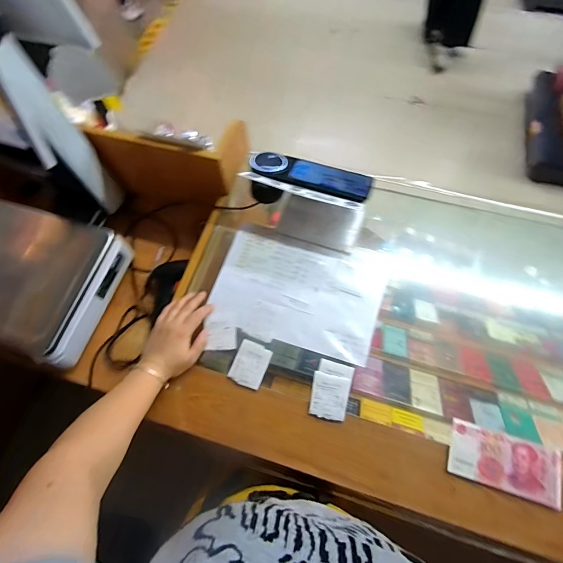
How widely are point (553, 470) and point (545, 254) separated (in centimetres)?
71.1

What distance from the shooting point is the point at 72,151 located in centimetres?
66.7

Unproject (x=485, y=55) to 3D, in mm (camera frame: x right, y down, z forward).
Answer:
(1258, -1393, 2134)

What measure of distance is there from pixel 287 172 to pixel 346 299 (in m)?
0.277

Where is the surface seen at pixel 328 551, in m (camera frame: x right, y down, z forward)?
(0.040, 0.228, 0.293)

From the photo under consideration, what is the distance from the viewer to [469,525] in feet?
1.622

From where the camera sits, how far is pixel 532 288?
1.037m

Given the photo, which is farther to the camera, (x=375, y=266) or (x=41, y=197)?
(x=41, y=197)

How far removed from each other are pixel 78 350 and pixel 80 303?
103 millimetres

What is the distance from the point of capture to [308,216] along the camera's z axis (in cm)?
67.9

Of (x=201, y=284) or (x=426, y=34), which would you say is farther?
(x=426, y=34)

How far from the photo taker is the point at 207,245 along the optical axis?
68.1 centimetres

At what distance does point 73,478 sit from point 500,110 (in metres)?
2.516

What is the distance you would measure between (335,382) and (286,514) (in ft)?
0.843

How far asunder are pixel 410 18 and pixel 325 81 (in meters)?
0.643

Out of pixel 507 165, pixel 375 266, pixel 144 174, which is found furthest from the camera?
pixel 507 165

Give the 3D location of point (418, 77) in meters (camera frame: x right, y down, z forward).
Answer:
(0.887, -1.318, 2.236)

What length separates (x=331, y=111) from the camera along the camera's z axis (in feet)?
7.397

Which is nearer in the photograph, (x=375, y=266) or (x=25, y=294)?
(x=375, y=266)

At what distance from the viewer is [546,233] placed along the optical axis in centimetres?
98.7

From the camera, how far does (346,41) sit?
7.970 ft

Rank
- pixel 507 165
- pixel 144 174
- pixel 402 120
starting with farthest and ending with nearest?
pixel 402 120 → pixel 507 165 → pixel 144 174

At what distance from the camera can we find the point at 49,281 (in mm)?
1220
